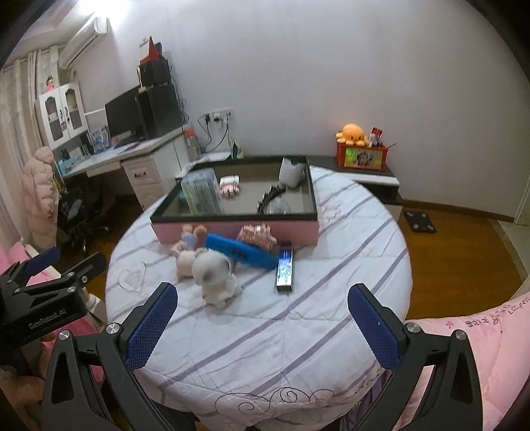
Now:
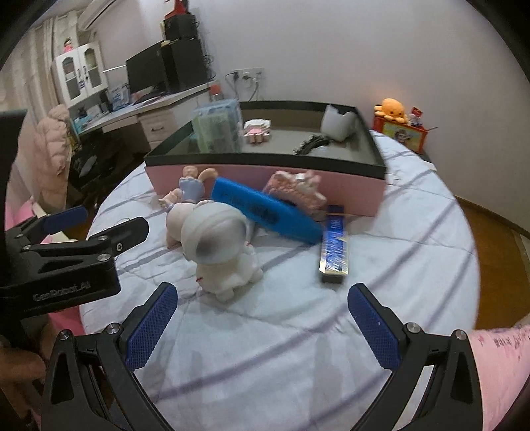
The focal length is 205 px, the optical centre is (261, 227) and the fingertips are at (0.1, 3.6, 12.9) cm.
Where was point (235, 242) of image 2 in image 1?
[223, 272]
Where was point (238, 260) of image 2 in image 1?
[226, 283]
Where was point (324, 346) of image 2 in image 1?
[283, 327]
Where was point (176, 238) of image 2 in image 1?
[185, 274]
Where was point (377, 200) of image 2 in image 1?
[315, 234]
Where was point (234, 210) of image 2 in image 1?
[220, 254]
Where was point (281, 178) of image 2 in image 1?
[246, 230]
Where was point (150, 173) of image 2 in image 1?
[156, 229]
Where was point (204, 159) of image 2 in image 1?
[195, 219]
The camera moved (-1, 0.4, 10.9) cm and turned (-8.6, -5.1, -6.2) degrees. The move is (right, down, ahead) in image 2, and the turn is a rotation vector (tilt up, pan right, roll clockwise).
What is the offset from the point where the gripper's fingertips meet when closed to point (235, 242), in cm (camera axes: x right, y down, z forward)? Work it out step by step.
Match in image 1: (223, 272)
Lens distortion: small
Without the rotation = (223, 272) rotated by (8.6, 5.1, 6.2) degrees = (239, 237)
Shift in y = 237 - 242 = -5 px, too small to triangulate
Estimated depth ≈ 13.3 cm
Right of the camera = (x - centre x) * depth / focal length = (235 - 261) * 13.3 / 205 = -1.7 cm
Down from the camera = (y - centre y) * depth / focal length = (242 - 227) * 13.3 / 205 = 1.0 cm
Offset = (right, down, depth) - fingertips = (-1.7, 1.0, 13.3) - (0.1, 3.6, 12.9) = (-1.8, -2.6, 0.4) cm
Between the fingers? no
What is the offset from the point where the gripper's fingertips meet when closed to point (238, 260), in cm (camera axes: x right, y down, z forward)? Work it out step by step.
Match in image 1: (226, 283)
Lens distortion: too large to triangulate
Estimated depth ≈ 14.3 cm
Right of the camera = (x - centre x) * depth / focal length = (238 - 261) * 14.3 / 205 = -1.6 cm
Down from the camera = (y - centre y) * depth / focal length = (260 - 227) * 14.3 / 205 = 2.3 cm
Offset = (right, down, depth) - fingertips = (-1.6, 2.3, 14.3) - (0.1, 3.6, 12.9) = (-1.7, -1.3, 1.4) cm
Between the fingers? no
